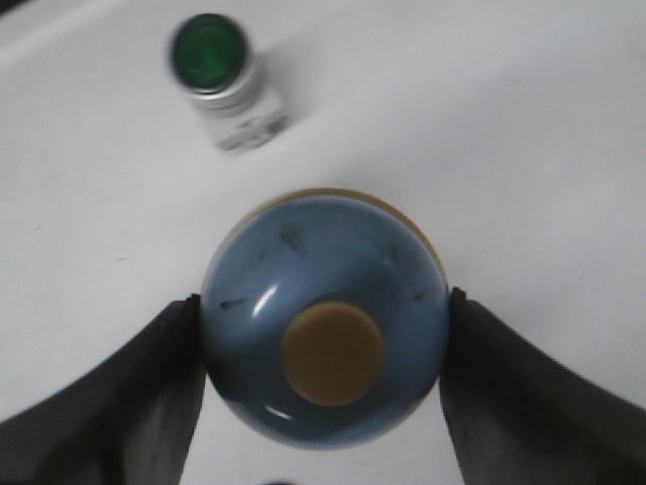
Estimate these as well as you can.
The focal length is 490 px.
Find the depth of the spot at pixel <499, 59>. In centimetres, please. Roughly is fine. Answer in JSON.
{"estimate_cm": 24}
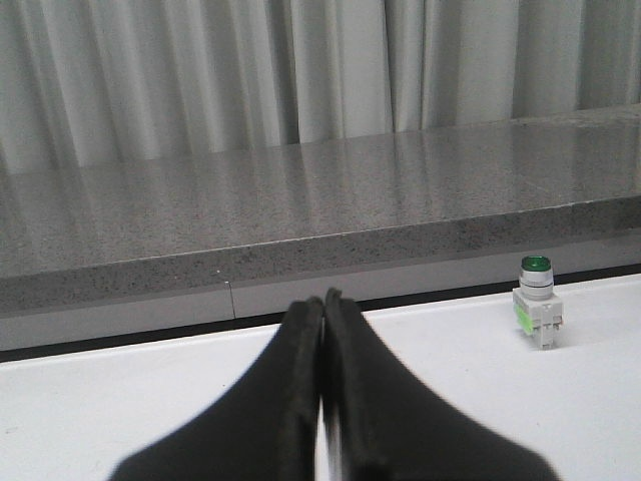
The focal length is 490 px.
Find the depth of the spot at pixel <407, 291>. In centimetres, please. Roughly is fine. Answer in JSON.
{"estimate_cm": 56}
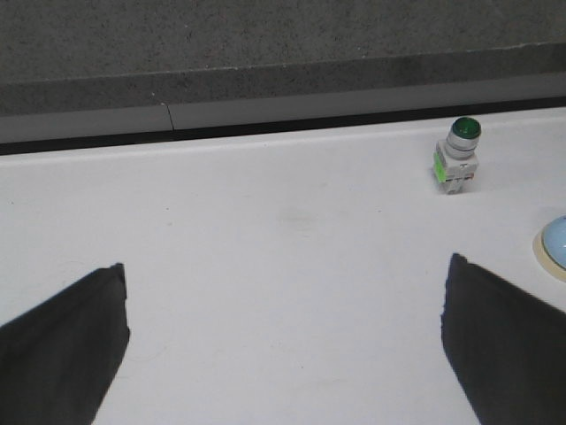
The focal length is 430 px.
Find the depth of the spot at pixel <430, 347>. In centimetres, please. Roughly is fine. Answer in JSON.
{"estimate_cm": 36}
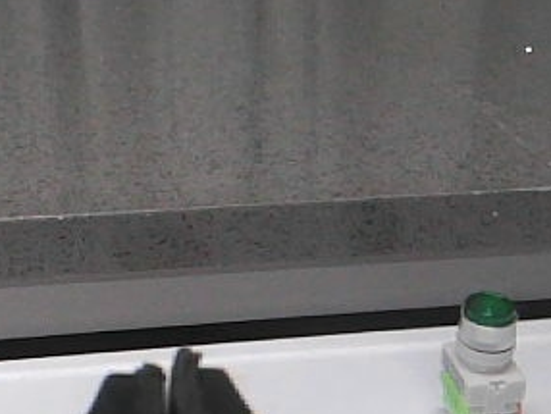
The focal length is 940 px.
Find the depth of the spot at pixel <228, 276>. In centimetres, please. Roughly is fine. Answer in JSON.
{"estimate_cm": 56}
